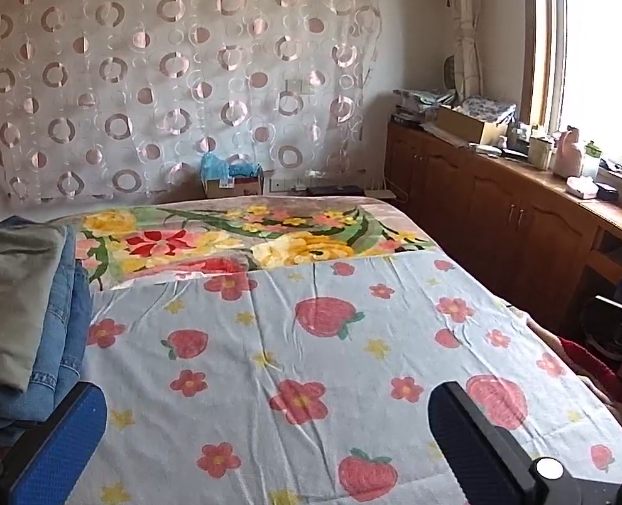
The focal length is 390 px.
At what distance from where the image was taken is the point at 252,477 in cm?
25.2

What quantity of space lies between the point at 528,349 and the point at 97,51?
2.131 metres

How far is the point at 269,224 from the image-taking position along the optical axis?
1.399 meters

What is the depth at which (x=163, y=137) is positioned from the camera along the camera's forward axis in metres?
1.933

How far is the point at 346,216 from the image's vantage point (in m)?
1.511

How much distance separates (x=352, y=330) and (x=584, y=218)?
122.4 cm

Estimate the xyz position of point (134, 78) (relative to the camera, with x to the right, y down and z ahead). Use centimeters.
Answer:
(-88.0, -92.4, 174.8)

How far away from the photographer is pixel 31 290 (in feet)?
0.957

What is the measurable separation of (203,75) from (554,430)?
2.065m

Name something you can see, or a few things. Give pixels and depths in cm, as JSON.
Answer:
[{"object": "wooden cabinet", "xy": [495, 197], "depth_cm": 158.4}]

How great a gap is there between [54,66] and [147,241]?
1.269m

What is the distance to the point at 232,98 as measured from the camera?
1962 millimetres

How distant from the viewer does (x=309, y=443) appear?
0.285 meters

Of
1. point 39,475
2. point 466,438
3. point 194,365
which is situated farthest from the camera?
point 194,365

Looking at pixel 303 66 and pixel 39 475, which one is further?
pixel 303 66

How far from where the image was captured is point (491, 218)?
5.335ft

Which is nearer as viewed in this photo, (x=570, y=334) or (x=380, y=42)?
(x=570, y=334)

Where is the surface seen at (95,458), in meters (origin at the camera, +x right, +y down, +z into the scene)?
(-0.166, 0.160, 0.242)
